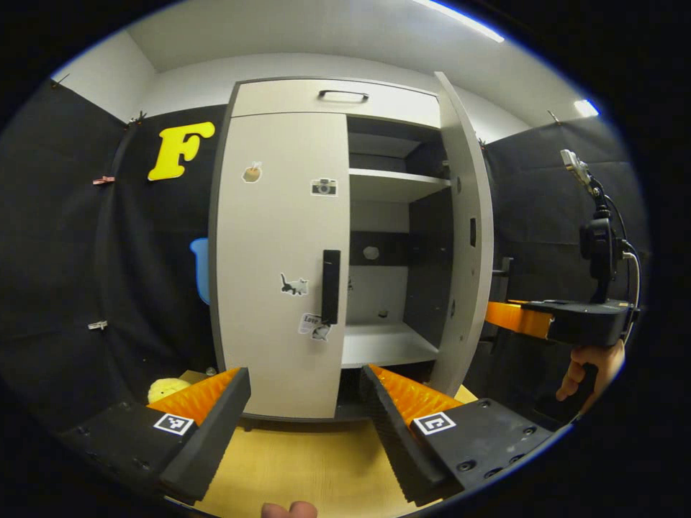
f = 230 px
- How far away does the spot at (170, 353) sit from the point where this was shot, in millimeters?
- 709 millimeters
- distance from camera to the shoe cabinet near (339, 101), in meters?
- 0.416 meters
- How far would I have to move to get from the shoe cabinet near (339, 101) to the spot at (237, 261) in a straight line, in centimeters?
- 46.6 centimeters
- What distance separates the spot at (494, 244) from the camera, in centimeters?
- 72.7 centimeters
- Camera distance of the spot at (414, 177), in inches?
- 18.8 inches
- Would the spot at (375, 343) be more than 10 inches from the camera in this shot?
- Yes
